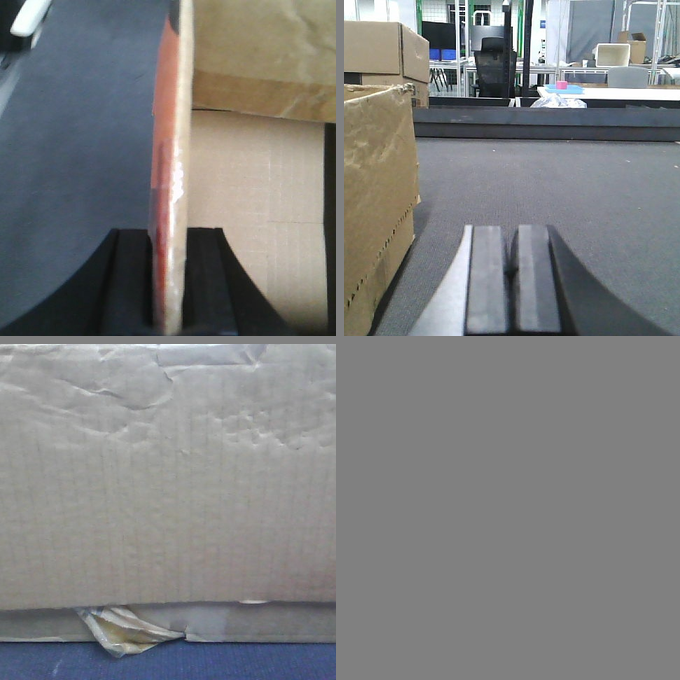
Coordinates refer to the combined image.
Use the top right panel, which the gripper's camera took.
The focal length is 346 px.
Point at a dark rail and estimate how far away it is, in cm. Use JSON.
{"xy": [565, 126], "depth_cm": 93.3}
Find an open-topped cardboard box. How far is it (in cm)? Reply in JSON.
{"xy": [349, 203], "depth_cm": 25.9}
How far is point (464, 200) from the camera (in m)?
0.564
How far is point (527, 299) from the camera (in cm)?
7.9
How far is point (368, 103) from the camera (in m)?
0.297
